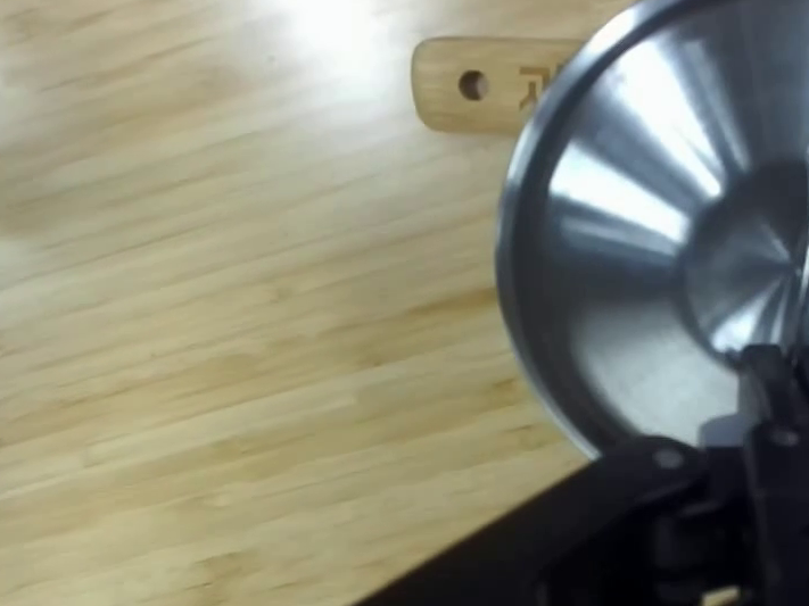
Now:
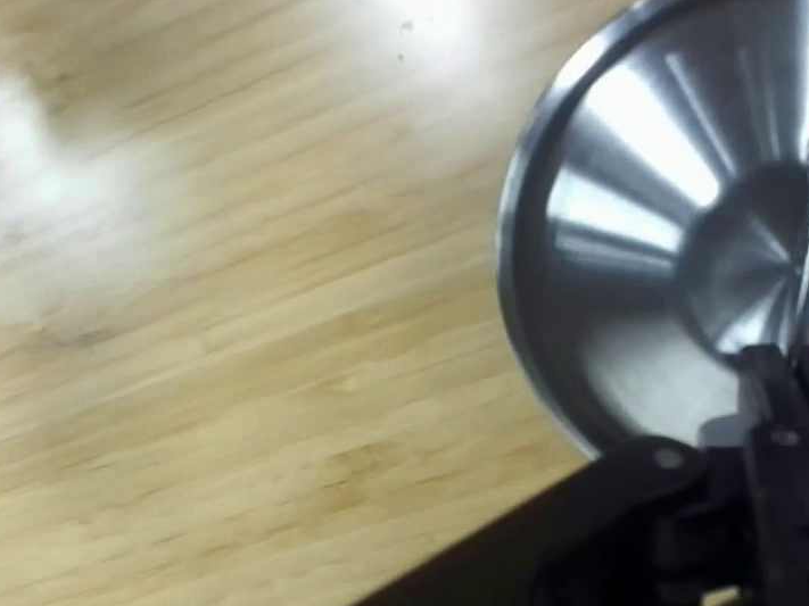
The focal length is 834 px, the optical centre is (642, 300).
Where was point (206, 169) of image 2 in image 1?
[100, 311]
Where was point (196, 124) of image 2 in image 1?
[94, 272]
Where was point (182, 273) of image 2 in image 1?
[69, 396]
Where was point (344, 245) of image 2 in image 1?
[223, 382]
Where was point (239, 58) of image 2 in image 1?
[139, 221]
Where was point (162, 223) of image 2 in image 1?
[54, 352]
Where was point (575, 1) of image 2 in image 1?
[439, 204]
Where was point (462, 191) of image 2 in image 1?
[333, 346]
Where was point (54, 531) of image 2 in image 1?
out of view
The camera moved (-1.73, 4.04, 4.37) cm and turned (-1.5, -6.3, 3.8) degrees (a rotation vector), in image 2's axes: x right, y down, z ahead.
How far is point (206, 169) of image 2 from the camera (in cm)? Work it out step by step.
Match in image 1: (100, 311)
Lens distortion: small
Corrected for the turn = (100, 311) rotated by (1.5, 6.3, -3.8) degrees = (223, 320)
Shift in y = 320 - 169 = 151 px
Pixels from centre = 320 - 300 = 20 px
Depth = (focal length × move down - pixels from centre × move ahead) / shift = (834 × 4.04 - 20 × 4.37) / 151 = (3369.36 - 87.4) / 151 = 3281.96 / 151 = 21.7 cm
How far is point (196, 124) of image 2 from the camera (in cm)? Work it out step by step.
Match in image 1: (94, 272)
Lens distortion: small
Corrected for the turn = (94, 272) rotated by (1.5, 6.3, -3.8) degrees = (215, 284)
Shift in y = 284 - 124 = 160 px
Pixels from centre = 284 - 300 = -16 px
Depth = (focal length × move down - pixels from centre × move ahead) / shift = (834 × 4.04 - (-16) × 4.37) / 160 = (3369.36 - (-69.92)) / 160 = 3439.28 / 160 = 21.5 cm
